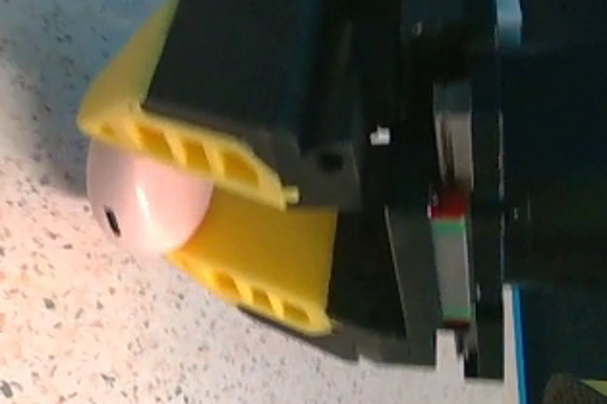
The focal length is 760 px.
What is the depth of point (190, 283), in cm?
27.0
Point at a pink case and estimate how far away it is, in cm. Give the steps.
Location: (142, 211)
Edge pixels: (88, 184), (199, 225)
Apparent size = sqrt((199 - 88)^2 + (225 - 184)^2) = 118 px
True size: about 3.3 cm
Distance from the camera = focal length * true size / apparent size = 760 * 3.3 / 118 = 21.3 cm
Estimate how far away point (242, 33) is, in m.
0.166
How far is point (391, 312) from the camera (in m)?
0.183
